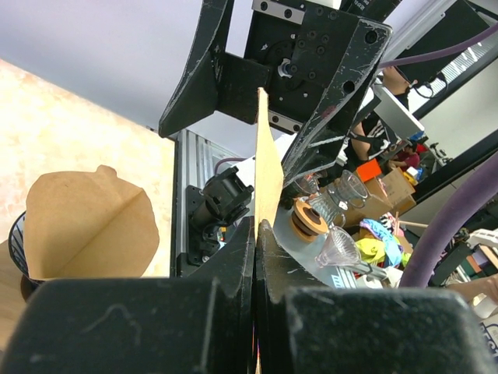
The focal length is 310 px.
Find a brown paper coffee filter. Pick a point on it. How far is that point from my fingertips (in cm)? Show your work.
Where the fingertips would meet: at (254, 226), depth ≈ 14.9 cm
Brown paper coffee filter: at (90, 227), depth ≈ 26.8 cm
Ahead = object depth − fingertip depth = 26.8 − 14.9 = 11.9 cm
Right of the fingertips ≈ -14.5 cm
Down from the fingertips ≈ 1.7 cm
Distance = √(ahead² + right² + down²) = √(11.9² + (-14.5)² + 1.7²) = 18.8 cm
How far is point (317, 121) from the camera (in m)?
0.19
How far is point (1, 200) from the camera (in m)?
0.42
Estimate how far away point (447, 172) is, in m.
4.26
